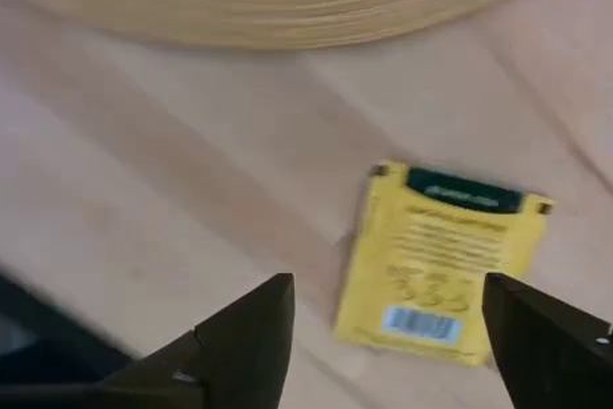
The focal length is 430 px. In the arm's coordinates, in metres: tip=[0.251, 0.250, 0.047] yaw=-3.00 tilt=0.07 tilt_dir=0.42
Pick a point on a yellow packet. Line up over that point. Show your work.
Yellow packet: at (449, 227)
Where the gripper would land: (395, 221)
Error right in the picture ≈ 0.020 m
Error up in the picture ≈ -0.002 m
Picture right, in the arm's axes = (cos(yaw), sin(yaw)) = (cos(-3.00), sin(-3.00)) = (-0.990, -0.141)
Picture up, in the arm's axes = (-sin(yaw), cos(yaw)) = (0.141, -0.990)
Move = error right × picture right + error up × picture up = 0.020 × (-0.990, -0.141) + (-0.002) × (0.141, -0.990) = (-0.020, -0.001) m
New position = tip + move = (0.251, 0.250) + (-0.020, -0.001) = (0.231, 0.249) m
Length of the move = √((-0.020)² + (-0.001)²) = 0.02002 m
Lined up to begin with (within 0.02 m)? 0.02002 ≥ 0.02, so no
